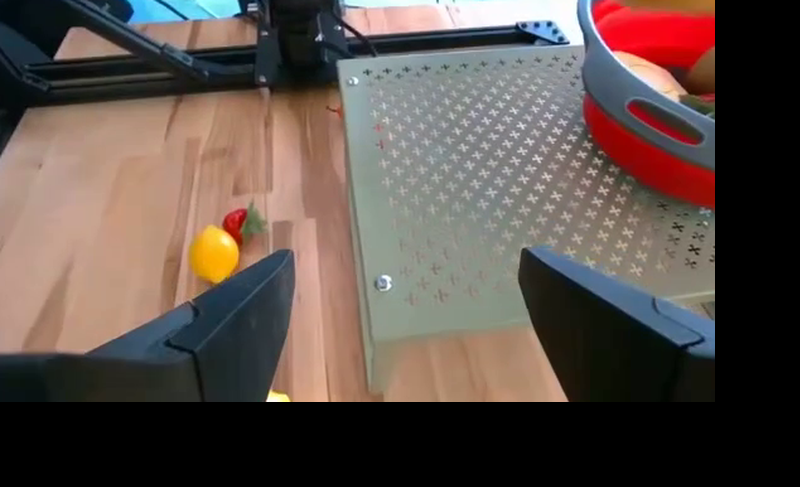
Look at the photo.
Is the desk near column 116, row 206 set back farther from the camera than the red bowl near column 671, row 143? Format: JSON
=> {"answer": true}
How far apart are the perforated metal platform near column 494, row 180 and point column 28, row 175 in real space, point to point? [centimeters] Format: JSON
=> {"answer_cm": 50.6}
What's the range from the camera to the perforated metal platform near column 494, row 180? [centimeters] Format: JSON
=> {"answer_cm": 25.8}
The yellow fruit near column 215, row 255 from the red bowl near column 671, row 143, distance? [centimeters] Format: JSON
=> {"answer_cm": 33.8}
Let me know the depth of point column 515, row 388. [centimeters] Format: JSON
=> {"answer_cm": 32.5}
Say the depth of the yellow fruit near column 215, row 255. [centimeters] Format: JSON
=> {"answer_cm": 36.9}
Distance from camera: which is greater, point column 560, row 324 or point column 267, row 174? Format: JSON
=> {"answer": "point column 267, row 174"}
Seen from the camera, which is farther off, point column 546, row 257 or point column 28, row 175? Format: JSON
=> {"answer": "point column 28, row 175"}
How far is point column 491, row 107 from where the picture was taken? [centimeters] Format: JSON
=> {"answer_cm": 29.6}
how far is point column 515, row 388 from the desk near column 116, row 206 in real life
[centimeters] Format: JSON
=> {"answer_cm": 42.7}
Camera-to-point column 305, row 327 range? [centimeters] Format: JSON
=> {"answer_cm": 36.1}
